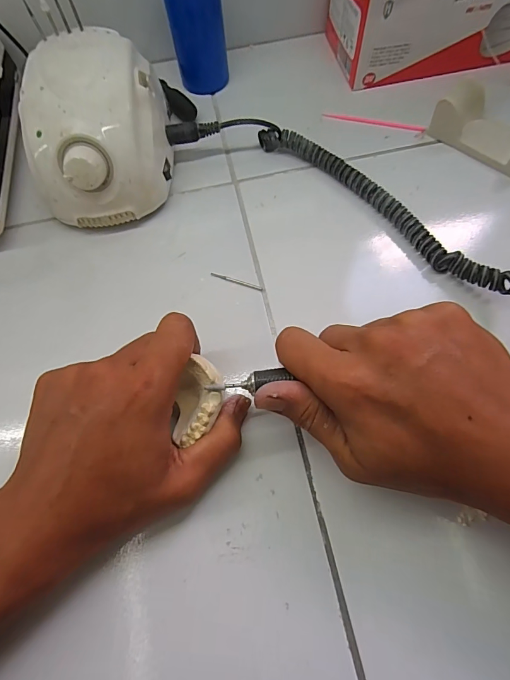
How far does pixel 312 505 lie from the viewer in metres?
0.229

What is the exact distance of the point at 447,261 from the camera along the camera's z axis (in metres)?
0.276

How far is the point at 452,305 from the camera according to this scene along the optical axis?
201 mm

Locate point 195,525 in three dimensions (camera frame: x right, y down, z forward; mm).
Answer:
(-36, 114, 228)

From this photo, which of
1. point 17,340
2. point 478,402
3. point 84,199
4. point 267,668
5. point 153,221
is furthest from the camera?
point 17,340

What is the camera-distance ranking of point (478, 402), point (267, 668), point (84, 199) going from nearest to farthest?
1. point (478, 402)
2. point (267, 668)
3. point (84, 199)

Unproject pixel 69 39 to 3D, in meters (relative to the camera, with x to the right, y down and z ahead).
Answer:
(-0.145, -0.236, 0.292)

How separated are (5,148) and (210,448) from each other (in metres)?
0.316

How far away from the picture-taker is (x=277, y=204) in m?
0.322

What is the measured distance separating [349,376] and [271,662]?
0.531 feet

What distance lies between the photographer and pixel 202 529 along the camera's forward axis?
0.227 m

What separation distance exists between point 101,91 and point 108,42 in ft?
0.187

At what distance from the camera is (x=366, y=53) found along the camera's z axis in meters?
0.338

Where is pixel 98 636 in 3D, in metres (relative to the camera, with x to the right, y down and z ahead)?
(-0.089, 0.168, 0.210)

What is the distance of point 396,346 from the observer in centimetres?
18.2

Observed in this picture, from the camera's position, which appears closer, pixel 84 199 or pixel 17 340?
pixel 84 199

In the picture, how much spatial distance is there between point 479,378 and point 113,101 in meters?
0.300

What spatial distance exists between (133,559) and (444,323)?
222 mm

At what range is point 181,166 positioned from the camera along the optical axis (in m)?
0.344

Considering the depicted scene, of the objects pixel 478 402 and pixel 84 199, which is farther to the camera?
pixel 84 199

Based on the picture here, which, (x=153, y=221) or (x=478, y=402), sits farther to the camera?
(x=153, y=221)

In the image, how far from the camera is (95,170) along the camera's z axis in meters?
0.268

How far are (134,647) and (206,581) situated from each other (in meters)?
0.051
